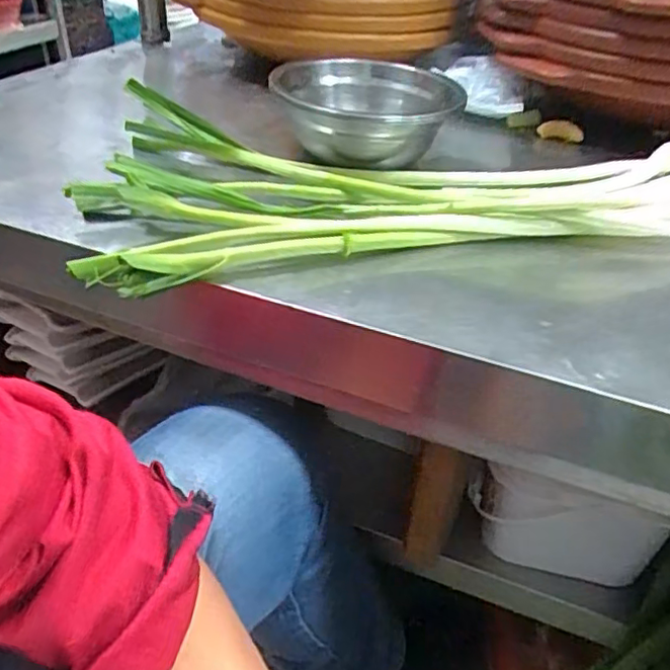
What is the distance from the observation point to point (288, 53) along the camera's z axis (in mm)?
641

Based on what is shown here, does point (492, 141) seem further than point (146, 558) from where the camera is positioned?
Yes

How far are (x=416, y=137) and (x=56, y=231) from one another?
0.299 metres

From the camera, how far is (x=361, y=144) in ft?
1.661

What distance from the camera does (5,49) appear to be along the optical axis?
1.757m

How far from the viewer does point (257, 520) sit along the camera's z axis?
15.64 inches

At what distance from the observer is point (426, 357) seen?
1.125ft

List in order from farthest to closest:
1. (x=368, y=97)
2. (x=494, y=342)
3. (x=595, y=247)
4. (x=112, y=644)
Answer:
(x=368, y=97) > (x=595, y=247) > (x=494, y=342) > (x=112, y=644)

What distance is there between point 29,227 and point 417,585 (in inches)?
21.46

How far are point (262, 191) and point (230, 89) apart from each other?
312mm

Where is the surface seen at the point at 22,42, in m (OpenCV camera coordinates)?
(-0.890, -0.836, 1.726)

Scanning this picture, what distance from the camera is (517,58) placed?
592mm

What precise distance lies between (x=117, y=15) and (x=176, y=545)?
1.996 metres

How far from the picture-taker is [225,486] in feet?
1.276

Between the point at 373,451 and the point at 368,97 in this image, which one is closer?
the point at 368,97

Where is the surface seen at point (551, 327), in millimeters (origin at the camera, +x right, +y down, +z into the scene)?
(127, -4, 356)

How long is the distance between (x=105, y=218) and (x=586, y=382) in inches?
13.13

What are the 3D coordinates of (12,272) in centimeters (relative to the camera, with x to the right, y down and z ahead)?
(-23.6, -4.5, 44.2)

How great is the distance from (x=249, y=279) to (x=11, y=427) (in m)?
0.156

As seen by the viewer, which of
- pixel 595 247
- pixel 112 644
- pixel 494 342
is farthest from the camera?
pixel 595 247

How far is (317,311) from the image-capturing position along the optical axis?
0.358 m

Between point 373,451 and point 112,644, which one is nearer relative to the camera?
point 112,644

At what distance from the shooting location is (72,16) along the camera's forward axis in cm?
178.0
